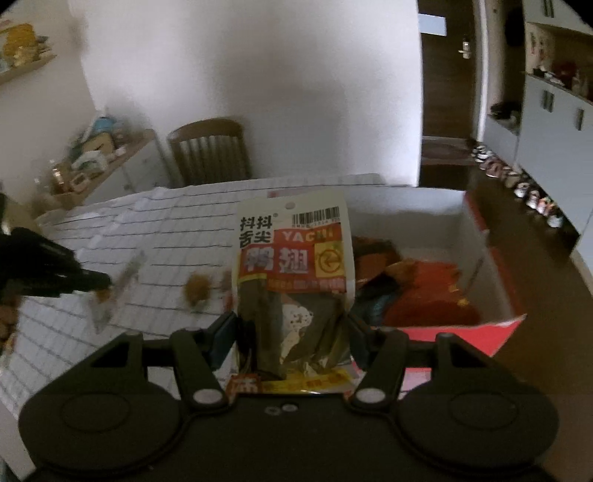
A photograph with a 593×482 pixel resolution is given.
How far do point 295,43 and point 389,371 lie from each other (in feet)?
3.908

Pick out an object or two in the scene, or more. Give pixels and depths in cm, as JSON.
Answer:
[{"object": "red box", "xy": [497, 326], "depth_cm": 18.2}, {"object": "small brown wrapped snack", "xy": [198, 289], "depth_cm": 38.2}, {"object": "wooden chair", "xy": [209, 152], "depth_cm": 123.9}]

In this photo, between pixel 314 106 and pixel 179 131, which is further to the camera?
pixel 179 131

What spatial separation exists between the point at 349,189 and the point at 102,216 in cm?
71.4

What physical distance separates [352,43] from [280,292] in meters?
1.134

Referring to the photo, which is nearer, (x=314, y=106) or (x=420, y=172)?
(x=314, y=106)

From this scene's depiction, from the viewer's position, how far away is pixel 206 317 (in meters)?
0.373

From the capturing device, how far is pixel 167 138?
3.861ft

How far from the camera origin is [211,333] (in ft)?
0.329

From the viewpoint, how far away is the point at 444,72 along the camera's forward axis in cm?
194.3

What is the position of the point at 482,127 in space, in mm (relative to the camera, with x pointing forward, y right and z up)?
(2082, 1950, 1275)

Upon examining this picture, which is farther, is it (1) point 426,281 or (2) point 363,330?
(1) point 426,281

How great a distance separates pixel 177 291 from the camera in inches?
16.50

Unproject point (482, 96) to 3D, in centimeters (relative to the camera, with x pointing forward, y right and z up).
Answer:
(187.1, 186.3, 151.5)

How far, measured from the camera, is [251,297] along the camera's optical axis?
13.7 cm

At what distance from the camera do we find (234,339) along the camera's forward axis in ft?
0.400

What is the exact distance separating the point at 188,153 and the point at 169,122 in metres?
0.194

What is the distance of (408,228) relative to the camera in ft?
1.248
